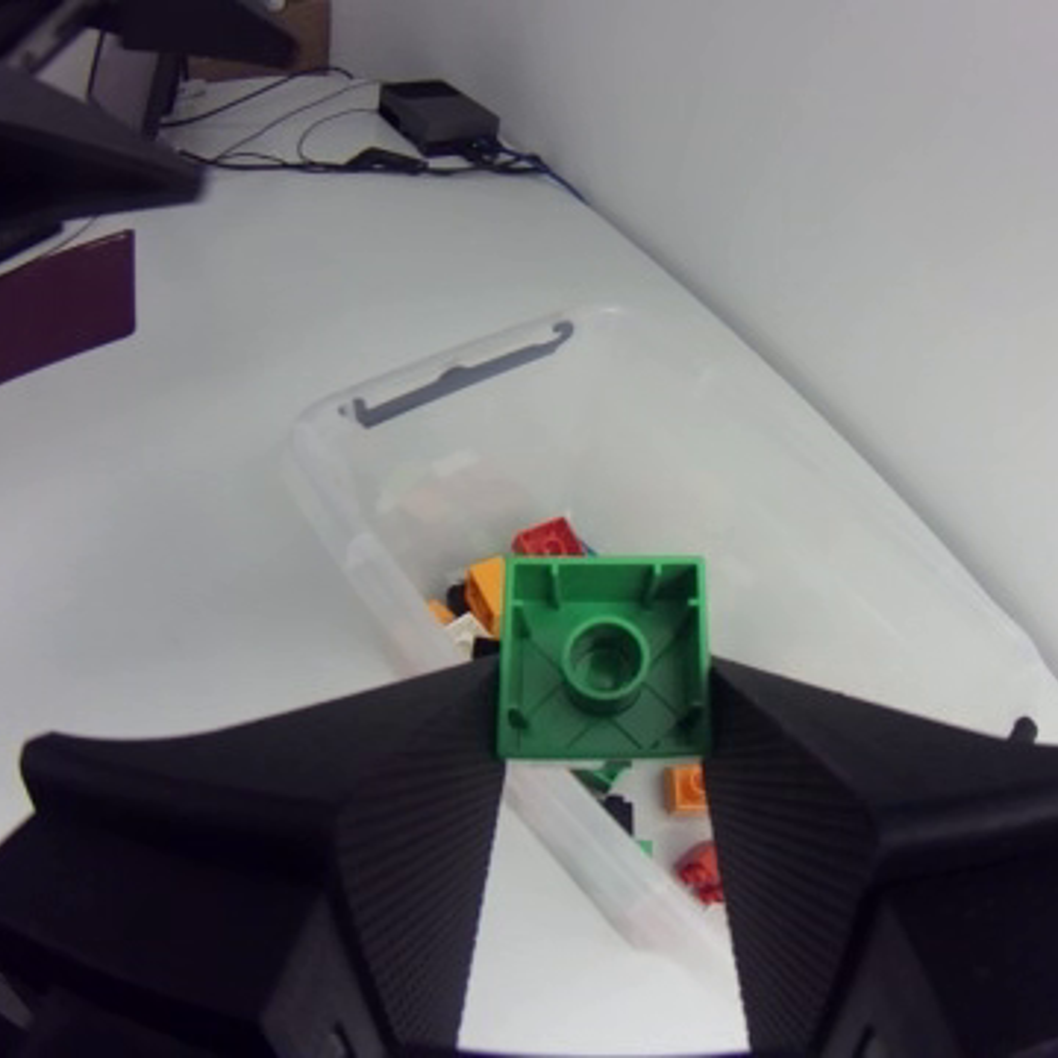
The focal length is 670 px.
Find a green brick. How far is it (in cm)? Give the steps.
Position in the image: (592, 645)
Endpoints: (603, 556), (603, 756)
Size in pixels = 756 − 556 = 200 px
Physical size ≈ 3.1 cm
Distance = focal length × physical size ÷ size in pixels = 670 × 3.1 ÷ 200 = 10.4 cm
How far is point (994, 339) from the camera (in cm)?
45.0
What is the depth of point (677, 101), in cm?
64.0
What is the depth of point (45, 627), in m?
0.310
